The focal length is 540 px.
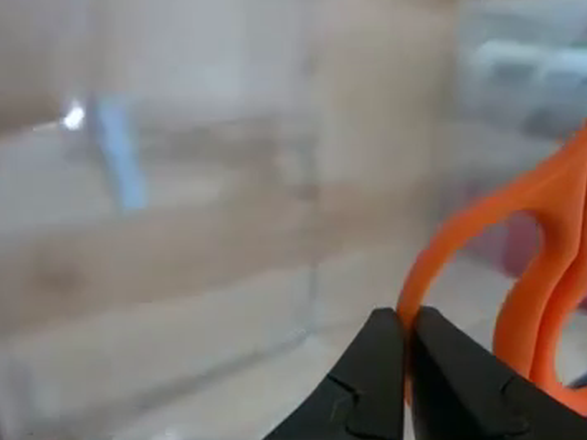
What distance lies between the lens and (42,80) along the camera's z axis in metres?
0.201

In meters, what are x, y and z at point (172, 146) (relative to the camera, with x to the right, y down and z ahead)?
(-0.050, -0.031, 0.234)

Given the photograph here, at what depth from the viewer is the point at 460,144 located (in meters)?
0.337

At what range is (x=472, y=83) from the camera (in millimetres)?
317

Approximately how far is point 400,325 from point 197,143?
16.6cm

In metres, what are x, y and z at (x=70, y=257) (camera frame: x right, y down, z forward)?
(-0.088, 0.015, 0.225)

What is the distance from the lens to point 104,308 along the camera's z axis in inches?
9.45

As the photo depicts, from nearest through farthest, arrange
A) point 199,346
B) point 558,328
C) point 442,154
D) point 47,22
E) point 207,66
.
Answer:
point 558,328 → point 47,22 → point 207,66 → point 199,346 → point 442,154

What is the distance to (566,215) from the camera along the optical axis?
9.7 cm

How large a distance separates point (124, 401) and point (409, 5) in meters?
0.244

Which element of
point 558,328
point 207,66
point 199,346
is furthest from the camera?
point 199,346

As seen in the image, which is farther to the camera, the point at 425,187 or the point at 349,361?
the point at 425,187

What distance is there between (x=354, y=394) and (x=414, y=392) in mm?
24

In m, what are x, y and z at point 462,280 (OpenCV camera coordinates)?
(0.125, 0.045, 0.384)

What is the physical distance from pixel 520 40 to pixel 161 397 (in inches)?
11.21

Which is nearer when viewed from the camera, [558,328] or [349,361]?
[349,361]

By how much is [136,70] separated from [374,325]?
0.163 m

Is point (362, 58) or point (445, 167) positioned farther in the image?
point (445, 167)

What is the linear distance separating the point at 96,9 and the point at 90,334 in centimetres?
13.2

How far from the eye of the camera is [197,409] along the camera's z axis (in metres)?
0.284

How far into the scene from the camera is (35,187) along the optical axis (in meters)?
0.210

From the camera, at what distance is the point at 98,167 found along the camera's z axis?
22.0 centimetres

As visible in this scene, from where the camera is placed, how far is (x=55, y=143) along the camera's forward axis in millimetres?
209
